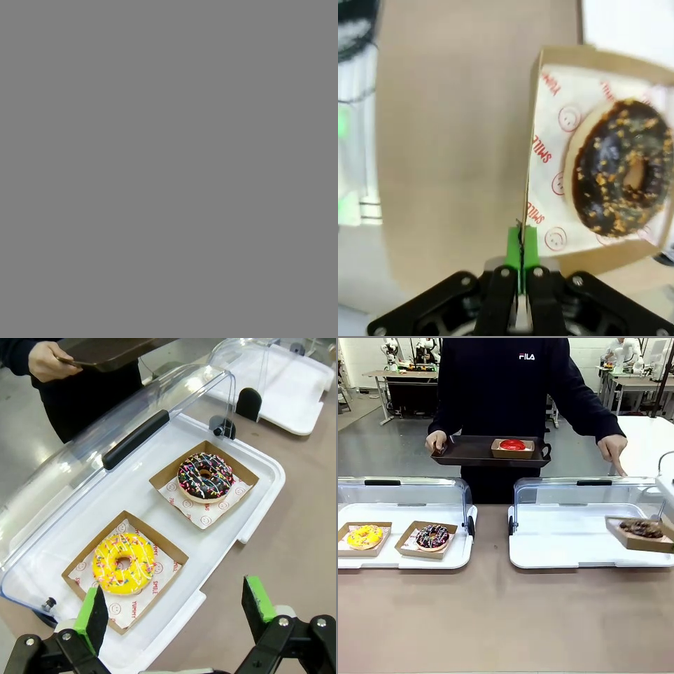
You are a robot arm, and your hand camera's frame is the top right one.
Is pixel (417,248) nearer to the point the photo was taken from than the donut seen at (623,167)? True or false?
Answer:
false
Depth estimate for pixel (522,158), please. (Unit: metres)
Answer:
approx. 0.311 m
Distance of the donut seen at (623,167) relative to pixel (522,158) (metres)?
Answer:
approx. 0.168 m
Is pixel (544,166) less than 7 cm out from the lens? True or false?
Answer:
false
